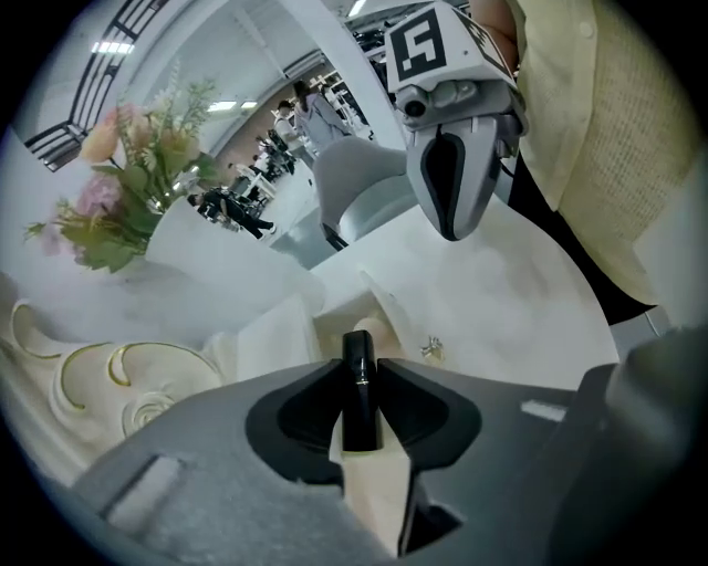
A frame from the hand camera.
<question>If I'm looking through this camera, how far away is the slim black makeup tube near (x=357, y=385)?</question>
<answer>0.098 meters</answer>
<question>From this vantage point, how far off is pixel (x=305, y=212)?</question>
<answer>2.471 meters</answer>
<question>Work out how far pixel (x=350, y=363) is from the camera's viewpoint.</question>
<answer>0.109 meters</answer>
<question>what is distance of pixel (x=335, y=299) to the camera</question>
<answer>0.264 meters</answer>
